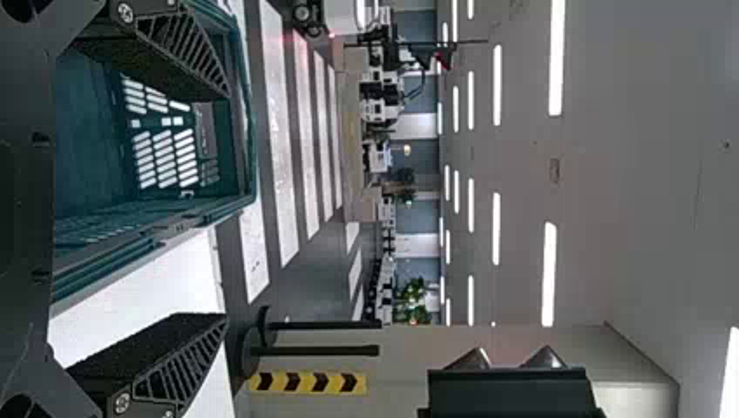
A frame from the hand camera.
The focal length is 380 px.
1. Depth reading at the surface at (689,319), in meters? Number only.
2.16
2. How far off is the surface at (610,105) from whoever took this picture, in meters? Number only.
2.90
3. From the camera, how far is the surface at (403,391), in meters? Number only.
2.42
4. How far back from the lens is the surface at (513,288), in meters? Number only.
5.55
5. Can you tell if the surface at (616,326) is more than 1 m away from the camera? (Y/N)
Y
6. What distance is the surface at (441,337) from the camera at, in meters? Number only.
2.98
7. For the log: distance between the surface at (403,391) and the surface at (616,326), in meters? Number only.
1.77
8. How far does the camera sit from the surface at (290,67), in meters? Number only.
3.69
